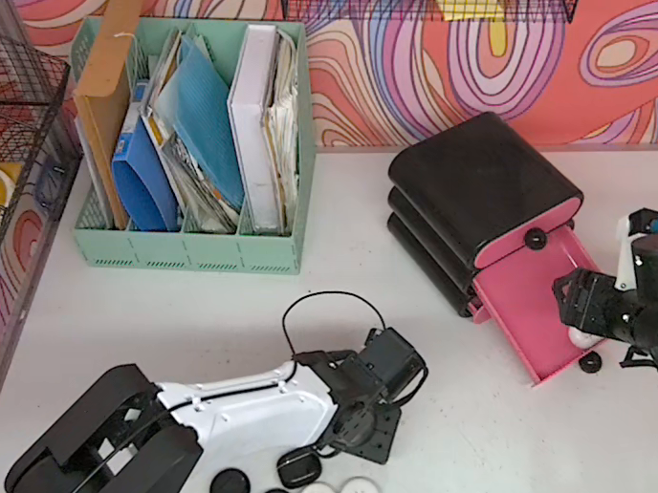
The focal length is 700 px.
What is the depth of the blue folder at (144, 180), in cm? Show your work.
Edges: (128, 127), (160, 232)
Real size: about 16.0 cm
Size in pixels = sqrt((160 - 128)^2 + (232 - 127)^2) = 110 px
Depth = focal length * real size / size in pixels = 700 * 16.0 / 110 = 101.8 cm
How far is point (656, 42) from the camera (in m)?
1.114
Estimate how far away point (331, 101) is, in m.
1.196
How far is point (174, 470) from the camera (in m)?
0.451
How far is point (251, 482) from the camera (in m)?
0.861
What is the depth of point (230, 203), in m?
1.038
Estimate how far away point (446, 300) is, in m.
1.012
